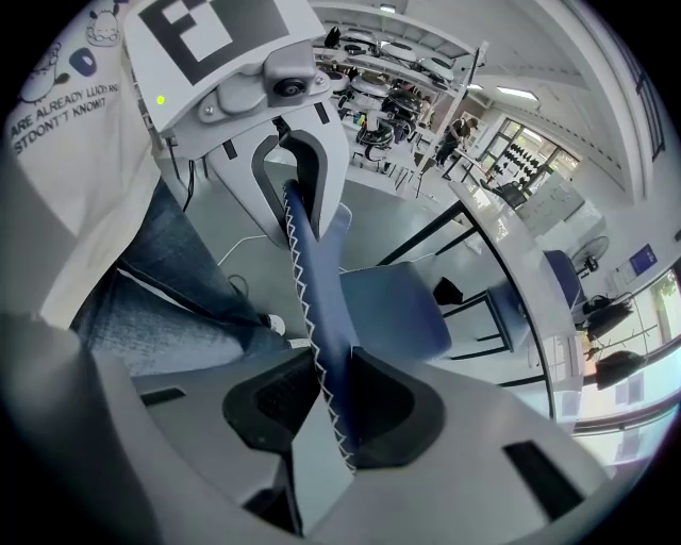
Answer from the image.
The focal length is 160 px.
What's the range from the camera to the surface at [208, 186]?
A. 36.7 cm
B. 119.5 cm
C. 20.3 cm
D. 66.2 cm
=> B
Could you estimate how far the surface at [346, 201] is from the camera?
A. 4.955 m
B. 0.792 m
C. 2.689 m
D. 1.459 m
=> D
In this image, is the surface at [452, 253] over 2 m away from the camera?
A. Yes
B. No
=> B
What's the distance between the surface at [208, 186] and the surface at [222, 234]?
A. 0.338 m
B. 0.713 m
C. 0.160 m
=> B
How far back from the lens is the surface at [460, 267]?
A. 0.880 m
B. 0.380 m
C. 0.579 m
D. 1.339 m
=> D
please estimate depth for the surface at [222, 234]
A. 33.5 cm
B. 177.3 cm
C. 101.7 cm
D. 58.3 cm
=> C
